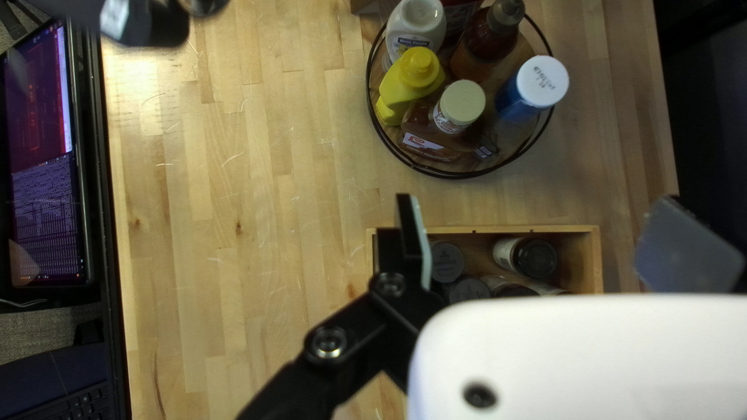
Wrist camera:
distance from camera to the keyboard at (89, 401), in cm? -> approx. 70.7cm
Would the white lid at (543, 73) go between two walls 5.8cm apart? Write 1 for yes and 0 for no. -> 1
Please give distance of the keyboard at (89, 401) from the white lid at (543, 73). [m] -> approx. 0.855m
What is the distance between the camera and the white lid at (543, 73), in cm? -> approx. 32.0cm
